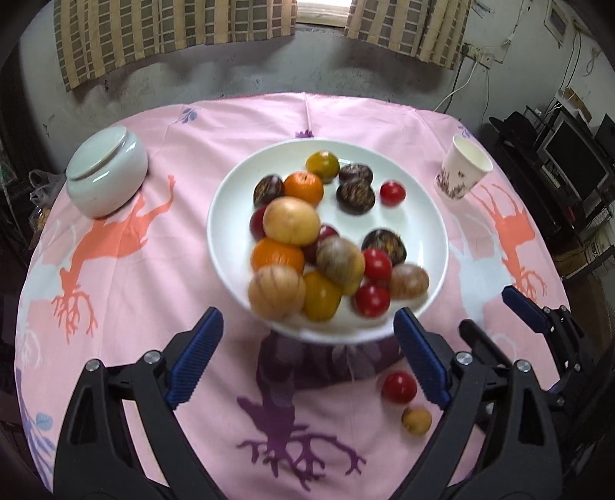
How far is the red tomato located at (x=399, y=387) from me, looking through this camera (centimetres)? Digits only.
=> 16.0
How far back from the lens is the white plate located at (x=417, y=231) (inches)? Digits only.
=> 10.2
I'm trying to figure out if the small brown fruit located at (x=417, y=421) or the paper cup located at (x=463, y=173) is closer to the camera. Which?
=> small brown fruit
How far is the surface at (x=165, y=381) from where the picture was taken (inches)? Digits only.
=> 2.4
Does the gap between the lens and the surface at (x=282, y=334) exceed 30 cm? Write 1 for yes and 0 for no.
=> 0
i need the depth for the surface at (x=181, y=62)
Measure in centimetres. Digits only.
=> 56.9
